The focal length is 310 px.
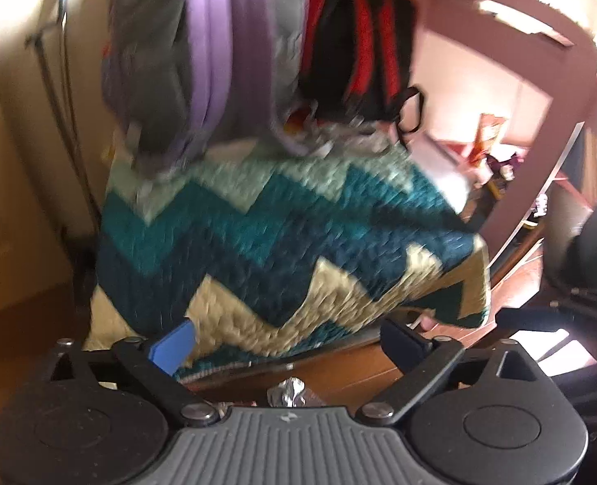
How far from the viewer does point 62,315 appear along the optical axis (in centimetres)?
66.9

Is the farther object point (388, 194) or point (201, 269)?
point (388, 194)

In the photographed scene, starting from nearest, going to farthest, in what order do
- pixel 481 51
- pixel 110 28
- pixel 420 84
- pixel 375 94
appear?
pixel 110 28 < pixel 481 51 < pixel 375 94 < pixel 420 84

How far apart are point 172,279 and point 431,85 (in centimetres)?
83.6

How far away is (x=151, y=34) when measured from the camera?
328 millimetres

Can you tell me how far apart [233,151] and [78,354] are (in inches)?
20.46

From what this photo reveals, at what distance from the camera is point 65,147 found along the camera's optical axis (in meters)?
0.504

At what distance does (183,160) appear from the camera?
0.465 meters

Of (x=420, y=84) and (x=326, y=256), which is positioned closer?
(x=326, y=256)

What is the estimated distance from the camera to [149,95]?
1.315 ft

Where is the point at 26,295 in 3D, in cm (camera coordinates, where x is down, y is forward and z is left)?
(15.6, 64.2, 81.5)

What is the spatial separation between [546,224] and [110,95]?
0.836 meters

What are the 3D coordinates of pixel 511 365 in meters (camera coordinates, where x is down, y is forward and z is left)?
(0.039, 0.075, -0.069)

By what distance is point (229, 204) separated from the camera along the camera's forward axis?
1.488 feet

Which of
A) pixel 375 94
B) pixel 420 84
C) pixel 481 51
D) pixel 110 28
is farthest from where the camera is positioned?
pixel 420 84

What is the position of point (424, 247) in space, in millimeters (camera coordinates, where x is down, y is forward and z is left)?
(7, 436, -190)

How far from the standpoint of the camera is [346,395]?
2.062ft

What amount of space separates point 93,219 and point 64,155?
7.49 inches

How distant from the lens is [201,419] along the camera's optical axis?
0.055 meters

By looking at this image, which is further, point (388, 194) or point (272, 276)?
point (388, 194)

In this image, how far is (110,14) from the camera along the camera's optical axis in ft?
0.964

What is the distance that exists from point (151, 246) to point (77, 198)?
439mm

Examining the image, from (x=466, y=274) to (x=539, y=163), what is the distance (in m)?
0.240
